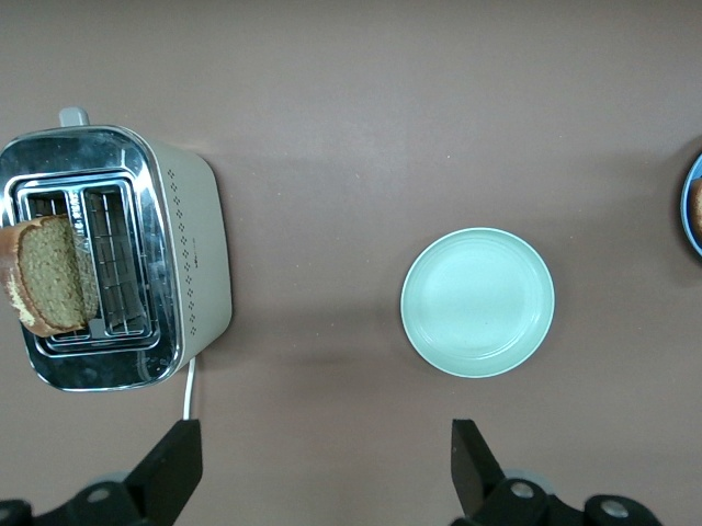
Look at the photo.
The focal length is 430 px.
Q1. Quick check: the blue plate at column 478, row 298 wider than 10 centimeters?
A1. Yep

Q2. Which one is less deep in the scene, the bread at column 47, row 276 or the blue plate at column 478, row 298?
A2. The bread

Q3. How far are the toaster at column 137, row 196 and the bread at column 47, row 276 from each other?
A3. About 10.3 centimeters

